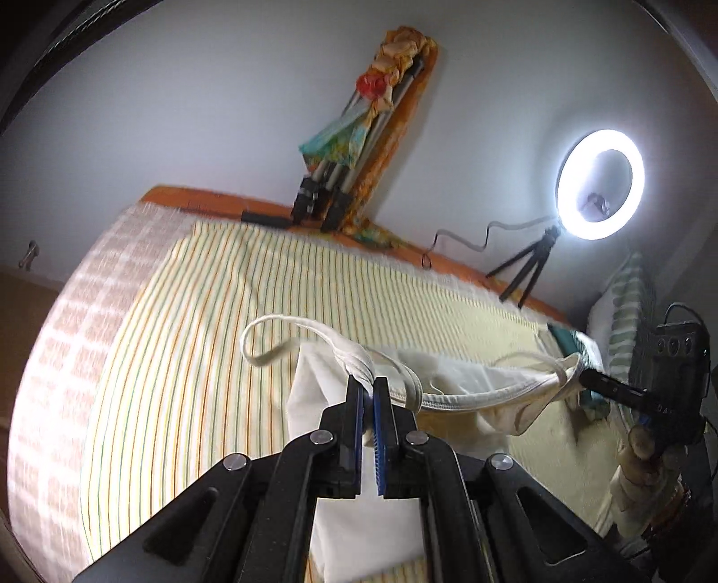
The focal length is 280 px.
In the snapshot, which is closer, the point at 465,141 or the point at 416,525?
the point at 416,525

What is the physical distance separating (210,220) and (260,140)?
0.476 feet

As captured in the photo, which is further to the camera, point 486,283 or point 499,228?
point 486,283

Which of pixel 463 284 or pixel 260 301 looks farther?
pixel 463 284

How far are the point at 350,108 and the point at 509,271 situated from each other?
514mm

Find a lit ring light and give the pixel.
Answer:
(600, 184)

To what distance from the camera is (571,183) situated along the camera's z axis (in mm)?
361

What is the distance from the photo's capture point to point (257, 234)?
326mm

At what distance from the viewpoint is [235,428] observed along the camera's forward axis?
17.6cm

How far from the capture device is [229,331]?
0.228m

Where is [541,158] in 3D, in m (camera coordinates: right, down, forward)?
(0.346, -0.288, 0.386)

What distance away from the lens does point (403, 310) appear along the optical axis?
353mm

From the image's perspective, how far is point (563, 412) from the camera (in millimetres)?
369

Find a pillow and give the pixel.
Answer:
(624,305)

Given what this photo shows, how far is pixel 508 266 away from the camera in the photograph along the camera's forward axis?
0.571 meters

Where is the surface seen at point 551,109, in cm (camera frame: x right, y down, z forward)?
(34.8, -36.5, 31.0)

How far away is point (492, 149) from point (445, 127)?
0.320 ft

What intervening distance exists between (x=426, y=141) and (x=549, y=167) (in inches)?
10.74

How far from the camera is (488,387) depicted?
0.503 feet

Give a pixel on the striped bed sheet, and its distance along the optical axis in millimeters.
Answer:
(180,359), 188 millimeters
